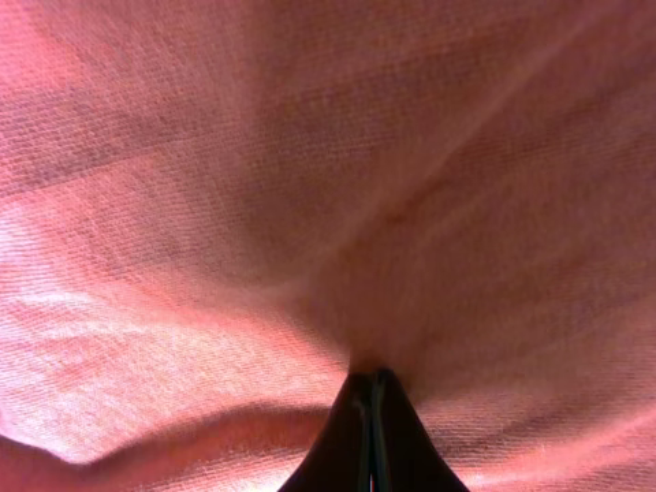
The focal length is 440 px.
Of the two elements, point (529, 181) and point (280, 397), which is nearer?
point (529, 181)

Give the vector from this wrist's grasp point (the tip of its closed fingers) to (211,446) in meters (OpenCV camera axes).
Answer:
(-0.036, 0.013, 0.013)

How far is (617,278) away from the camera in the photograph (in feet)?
0.24

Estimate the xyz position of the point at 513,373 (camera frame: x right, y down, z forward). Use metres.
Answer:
(0.037, 0.026, 0.086)

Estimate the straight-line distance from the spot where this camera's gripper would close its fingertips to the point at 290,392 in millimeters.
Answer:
17

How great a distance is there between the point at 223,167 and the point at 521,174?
1.94 inches

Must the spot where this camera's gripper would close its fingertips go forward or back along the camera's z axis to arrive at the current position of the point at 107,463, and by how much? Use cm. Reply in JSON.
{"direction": "forward", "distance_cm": 1.9}

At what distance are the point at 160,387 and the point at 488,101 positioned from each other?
0.09m

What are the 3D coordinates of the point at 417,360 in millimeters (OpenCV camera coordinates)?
(18, 23, 89)

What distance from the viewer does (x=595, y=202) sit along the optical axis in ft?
0.23

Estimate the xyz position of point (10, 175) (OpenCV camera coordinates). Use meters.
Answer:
(-0.054, -0.012, 0.080)

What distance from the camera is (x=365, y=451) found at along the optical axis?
67 millimetres

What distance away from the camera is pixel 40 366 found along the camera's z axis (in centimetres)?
10.1

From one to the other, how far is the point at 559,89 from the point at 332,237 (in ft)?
0.14

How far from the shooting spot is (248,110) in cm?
7.1

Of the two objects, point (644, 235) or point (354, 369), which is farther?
point (354, 369)

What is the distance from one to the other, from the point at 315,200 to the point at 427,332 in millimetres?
34

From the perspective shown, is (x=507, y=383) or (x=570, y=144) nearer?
(x=570, y=144)

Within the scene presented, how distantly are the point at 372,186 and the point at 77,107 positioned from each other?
0.160 feet

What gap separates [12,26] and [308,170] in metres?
0.05

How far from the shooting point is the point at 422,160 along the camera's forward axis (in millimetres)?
71

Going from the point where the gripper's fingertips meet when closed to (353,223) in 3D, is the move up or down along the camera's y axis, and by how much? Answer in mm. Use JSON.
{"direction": "up", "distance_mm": 38}

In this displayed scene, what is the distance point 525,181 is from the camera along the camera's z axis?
2.77 inches

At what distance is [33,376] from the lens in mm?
102

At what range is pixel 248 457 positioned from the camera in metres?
0.11
